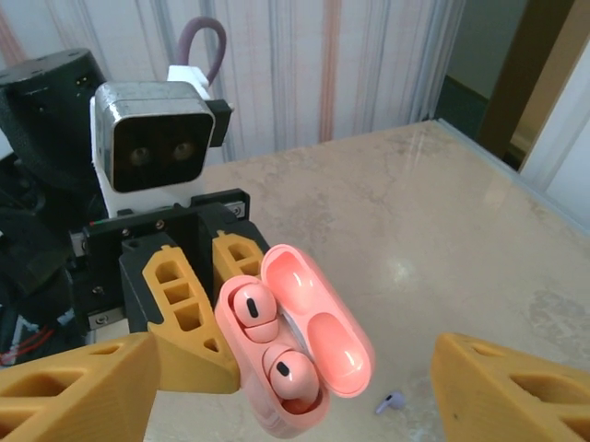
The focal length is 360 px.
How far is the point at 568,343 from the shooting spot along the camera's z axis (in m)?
0.43

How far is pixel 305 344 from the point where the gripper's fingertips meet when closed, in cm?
4.1

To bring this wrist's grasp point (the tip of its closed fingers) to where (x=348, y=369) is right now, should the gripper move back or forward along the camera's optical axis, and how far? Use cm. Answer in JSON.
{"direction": "forward", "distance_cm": 3.0}

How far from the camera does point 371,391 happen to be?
1.281ft

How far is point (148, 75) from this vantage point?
0.62 metres

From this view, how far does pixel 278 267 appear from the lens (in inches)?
5.75

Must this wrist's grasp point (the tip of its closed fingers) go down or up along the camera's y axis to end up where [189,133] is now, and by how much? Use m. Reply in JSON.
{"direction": "up", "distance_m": 0.070}

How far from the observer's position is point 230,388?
13.8cm

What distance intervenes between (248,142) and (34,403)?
0.74 meters

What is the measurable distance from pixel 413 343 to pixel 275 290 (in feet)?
1.13

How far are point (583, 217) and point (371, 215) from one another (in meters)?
0.41

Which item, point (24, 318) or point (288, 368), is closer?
point (288, 368)

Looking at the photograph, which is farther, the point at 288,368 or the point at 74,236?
the point at 74,236

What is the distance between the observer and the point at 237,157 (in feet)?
2.60

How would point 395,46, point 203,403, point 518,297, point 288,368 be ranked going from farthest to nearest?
point 395,46 > point 518,297 > point 203,403 > point 288,368

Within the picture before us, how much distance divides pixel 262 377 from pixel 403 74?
2.670ft

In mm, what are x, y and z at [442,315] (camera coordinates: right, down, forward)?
(189, 123, 458)

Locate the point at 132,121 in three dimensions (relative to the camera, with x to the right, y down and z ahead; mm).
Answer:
(-59, -36, 133)

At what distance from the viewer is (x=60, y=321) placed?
0.44 meters

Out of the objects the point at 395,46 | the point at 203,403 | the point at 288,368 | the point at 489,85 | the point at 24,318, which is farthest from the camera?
the point at 489,85

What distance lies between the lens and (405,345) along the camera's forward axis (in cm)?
42.8

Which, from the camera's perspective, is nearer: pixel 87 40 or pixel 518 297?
pixel 518 297

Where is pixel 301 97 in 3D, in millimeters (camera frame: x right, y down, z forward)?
(19, -253, 755)

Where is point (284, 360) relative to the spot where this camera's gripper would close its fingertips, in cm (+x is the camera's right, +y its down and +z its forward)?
(-0.4, 1.4, 2.7)

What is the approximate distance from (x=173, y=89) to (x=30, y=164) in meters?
0.10

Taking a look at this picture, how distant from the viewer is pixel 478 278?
0.50 meters

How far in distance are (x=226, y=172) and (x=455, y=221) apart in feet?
1.35
